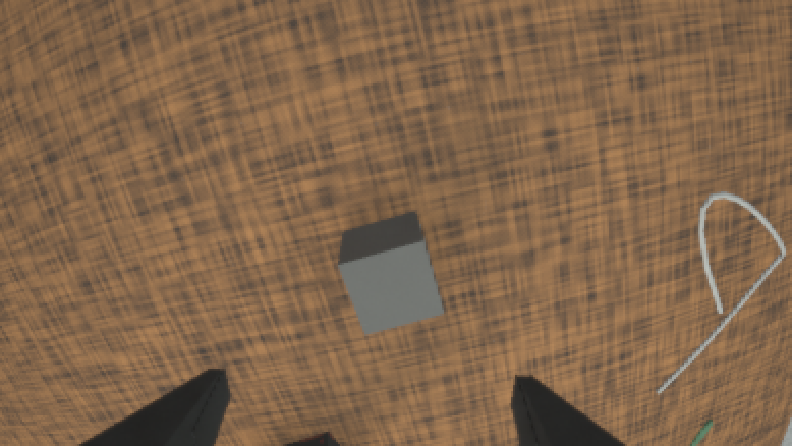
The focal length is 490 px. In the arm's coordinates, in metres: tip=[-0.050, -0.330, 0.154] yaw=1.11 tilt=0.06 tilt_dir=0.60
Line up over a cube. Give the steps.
Cube: at (389, 273)
Where the gripper would land: (370, 214)
Offset right in the picture: about 0.011 m
Offset up in the picture: about -0.017 m
Picture right, in the arm's axes = (cos(yaw), sin(yaw)) = (cos(1.11), sin(1.11)) = (0.445, 0.896)
Picture up, in the arm's axes = (-sin(yaw), cos(yaw)) = (-0.896, 0.445)
Move = offset right * picture right + offset up * picture up = 0.011 * (0.445, 0.896) + (-0.017) * (-0.896, 0.445) = (0.020, 0.002) m
Target = tip + move = (-0.050, -0.330) + (0.020, 0.002) = (-0.030, -0.328) m
Length of the move = sqrt(0.020^2 + 0.002^2) = 0.02010 m
Already lined up (within 0.02 m)? 0.02010 >= 0.02, so no
